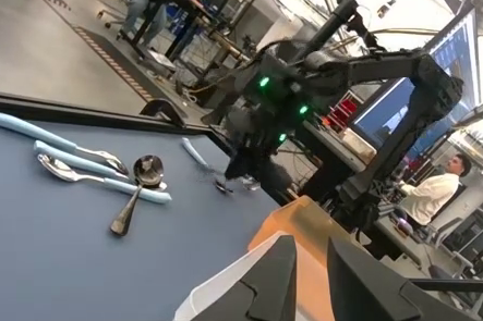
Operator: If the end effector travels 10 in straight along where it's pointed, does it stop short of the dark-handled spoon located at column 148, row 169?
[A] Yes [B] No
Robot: [A] Yes
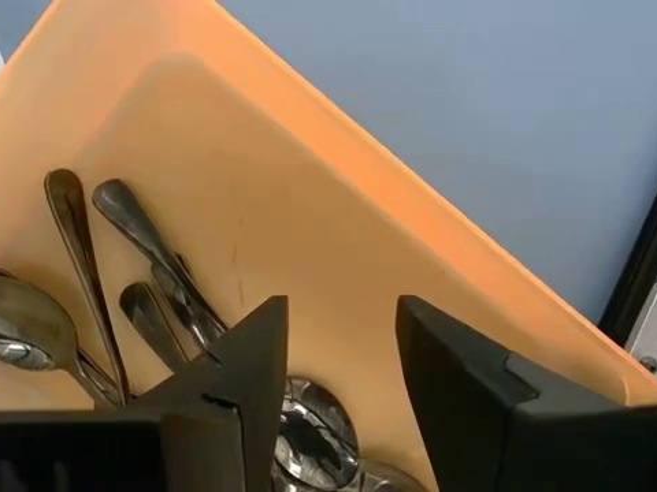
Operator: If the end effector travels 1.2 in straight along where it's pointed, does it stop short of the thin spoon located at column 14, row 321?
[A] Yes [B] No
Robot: [A] Yes
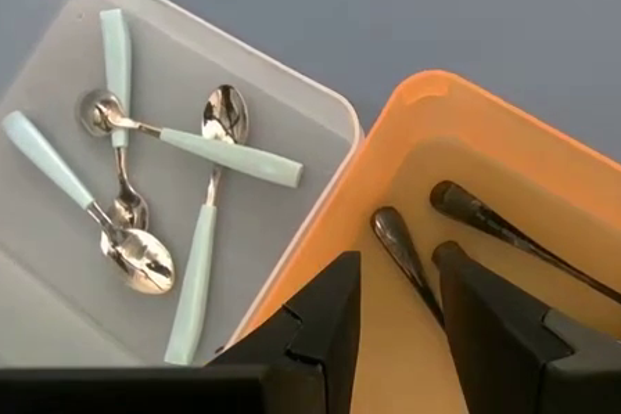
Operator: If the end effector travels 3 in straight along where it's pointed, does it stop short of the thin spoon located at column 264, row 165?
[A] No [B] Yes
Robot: [B] Yes
